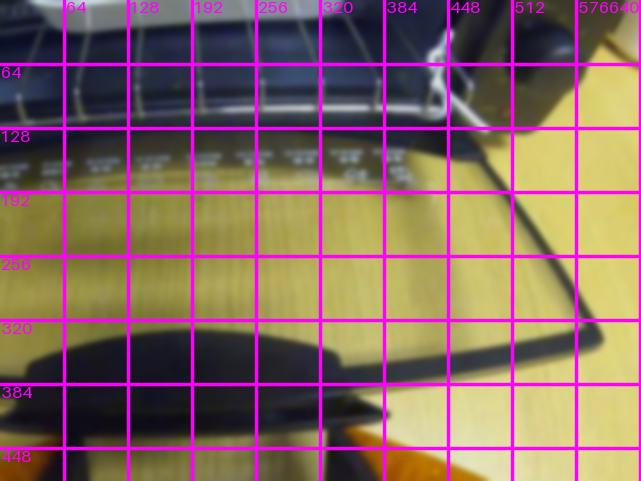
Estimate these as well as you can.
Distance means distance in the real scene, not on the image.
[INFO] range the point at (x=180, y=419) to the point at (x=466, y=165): 205 mm.
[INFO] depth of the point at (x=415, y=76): 211 mm.
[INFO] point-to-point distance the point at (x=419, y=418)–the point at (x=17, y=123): 216 mm.
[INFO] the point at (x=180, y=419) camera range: 131 mm.
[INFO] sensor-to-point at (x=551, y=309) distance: 222 mm.
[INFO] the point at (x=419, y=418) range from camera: 185 mm.
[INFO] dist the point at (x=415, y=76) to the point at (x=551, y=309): 135 mm.
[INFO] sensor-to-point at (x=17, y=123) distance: 183 mm.
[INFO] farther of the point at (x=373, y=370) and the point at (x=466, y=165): The point at (x=466, y=165).
